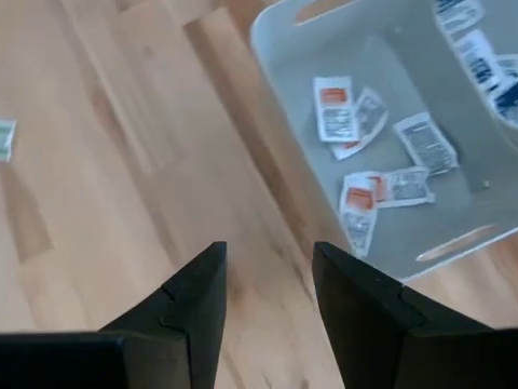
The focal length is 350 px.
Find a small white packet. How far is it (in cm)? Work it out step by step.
Location: (427, 146)
Edges: (410, 117), (444, 172)
Apparent size = √((444 - 410)² + (172 - 117)²) = 65 px
Actual size ≈ 5.4 cm
Distance = focal length · actual size / apparent size = 350 · 5.4 / 65 = 29.1 cm
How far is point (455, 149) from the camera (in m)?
0.282
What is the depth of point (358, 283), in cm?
7.5
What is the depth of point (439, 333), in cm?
5.3
